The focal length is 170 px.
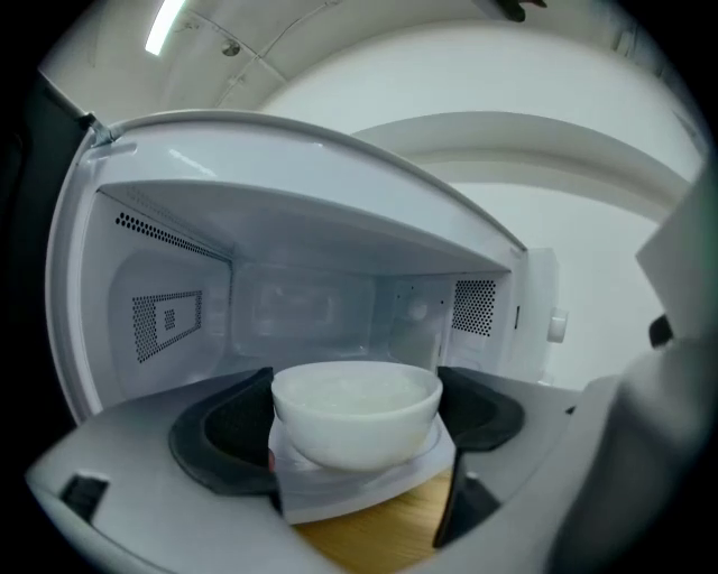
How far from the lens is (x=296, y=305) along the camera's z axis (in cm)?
32.4

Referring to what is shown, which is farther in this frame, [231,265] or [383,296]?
[383,296]

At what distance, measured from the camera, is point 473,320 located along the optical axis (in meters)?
0.16

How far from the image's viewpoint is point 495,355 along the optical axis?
0.13 meters

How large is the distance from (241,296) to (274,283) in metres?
0.07

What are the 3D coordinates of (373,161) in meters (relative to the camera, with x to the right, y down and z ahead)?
(0.006, -0.056, 0.067)

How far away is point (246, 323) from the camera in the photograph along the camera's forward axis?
283mm

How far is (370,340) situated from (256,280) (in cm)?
26.6

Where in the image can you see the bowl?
(357, 413)

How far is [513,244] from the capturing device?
5.07 inches

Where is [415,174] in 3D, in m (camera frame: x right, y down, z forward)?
(0.029, -0.058, 0.075)

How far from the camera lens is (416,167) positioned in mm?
72

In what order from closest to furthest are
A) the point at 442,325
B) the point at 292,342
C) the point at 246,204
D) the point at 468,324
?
the point at 246,204, the point at 468,324, the point at 442,325, the point at 292,342

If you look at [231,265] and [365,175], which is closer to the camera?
[365,175]

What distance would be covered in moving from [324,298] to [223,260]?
197 millimetres

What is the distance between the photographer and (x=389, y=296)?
1.047 ft

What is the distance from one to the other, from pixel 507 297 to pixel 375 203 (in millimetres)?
156

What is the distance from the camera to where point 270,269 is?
0.975 ft
